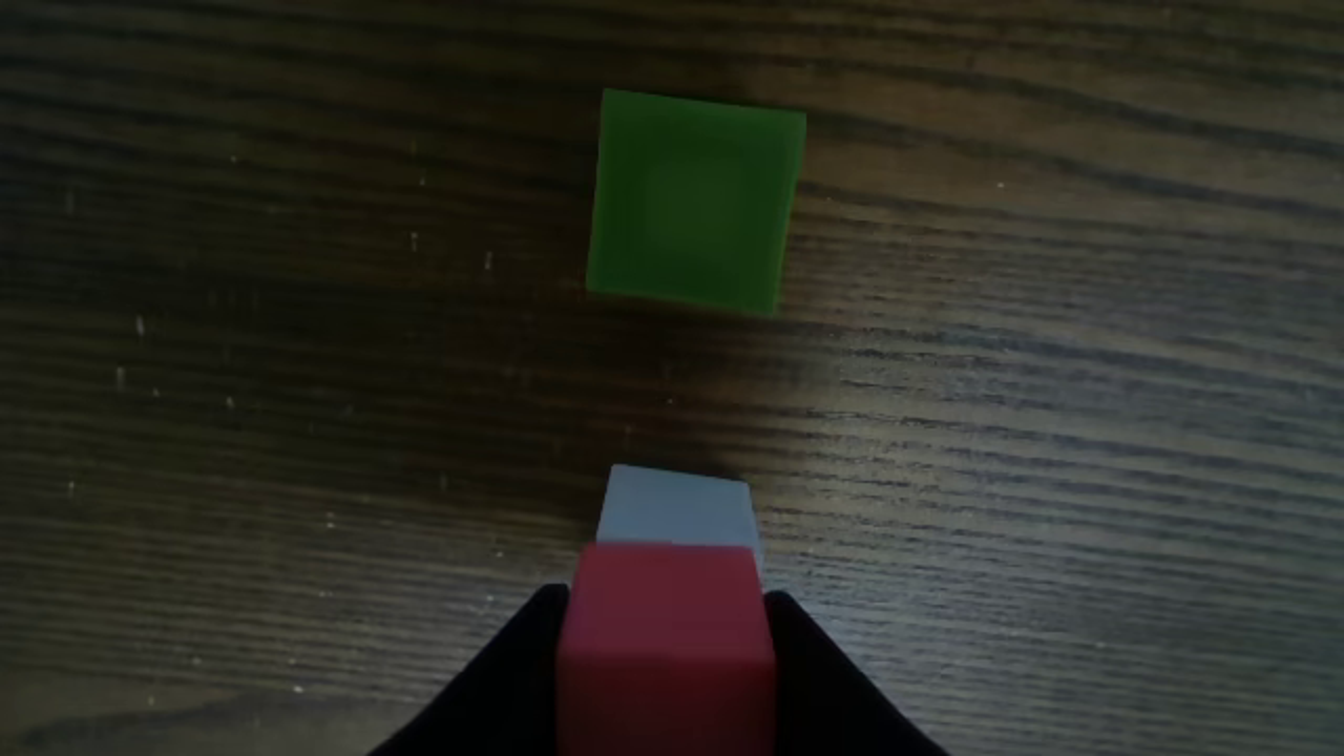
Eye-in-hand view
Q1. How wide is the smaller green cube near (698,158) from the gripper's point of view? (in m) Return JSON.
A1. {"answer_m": 0.025}

